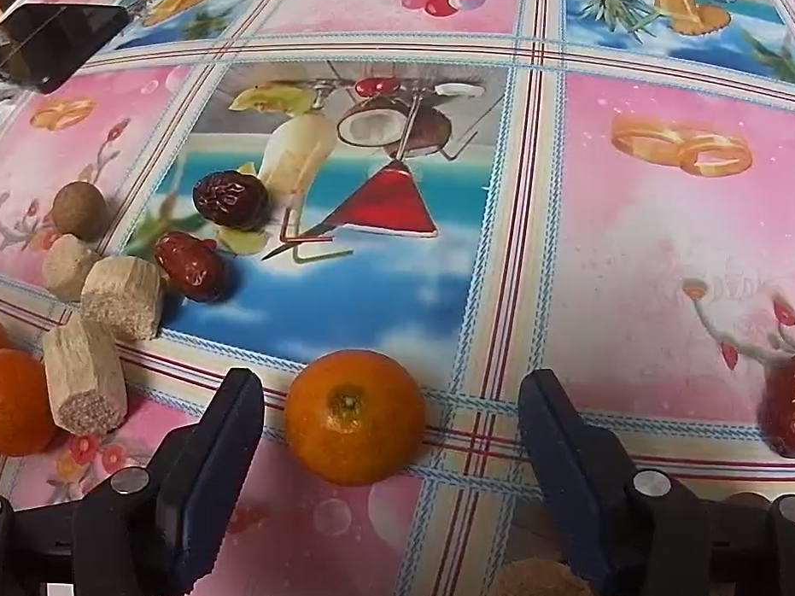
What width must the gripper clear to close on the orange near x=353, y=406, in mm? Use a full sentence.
Side to side, the width of the orange near x=353, y=406 is about 30 millimetres.
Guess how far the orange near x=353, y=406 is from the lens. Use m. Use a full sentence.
The distance from the camera to the orange near x=353, y=406 is 0.103 metres.
